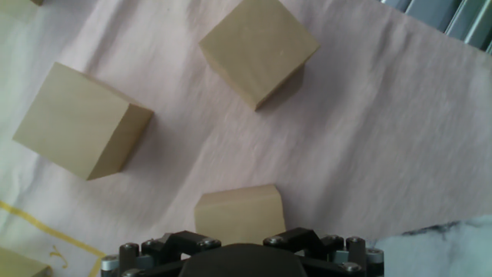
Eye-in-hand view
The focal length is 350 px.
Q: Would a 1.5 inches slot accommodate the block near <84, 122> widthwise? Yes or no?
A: no
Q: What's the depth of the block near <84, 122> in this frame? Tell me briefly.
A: Somewhere near 9.1 inches.
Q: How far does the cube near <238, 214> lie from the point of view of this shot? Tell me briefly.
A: Maybe 9.2 inches.
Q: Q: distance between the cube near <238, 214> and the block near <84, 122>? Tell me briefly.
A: Close to 4.7 inches.
